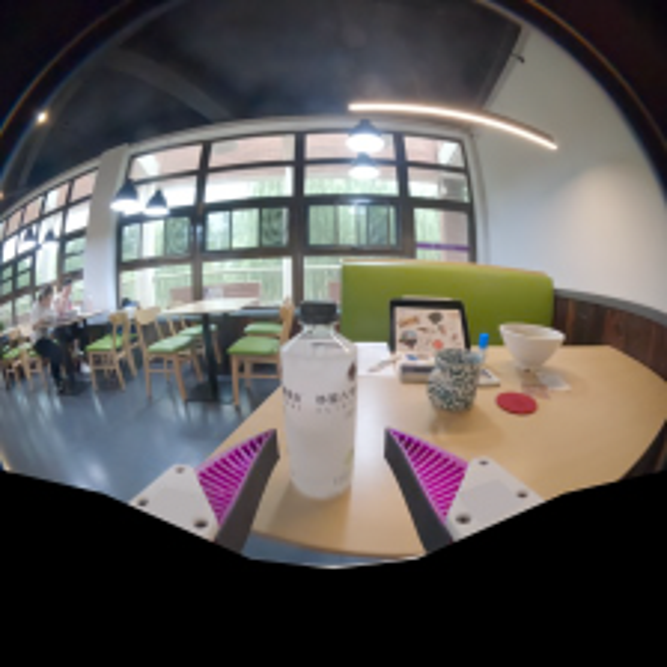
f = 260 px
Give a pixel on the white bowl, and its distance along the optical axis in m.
(x=534, y=346), 0.48 meters
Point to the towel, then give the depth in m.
no towel visible
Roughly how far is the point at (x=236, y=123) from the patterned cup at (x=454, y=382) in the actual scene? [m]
3.77 meters
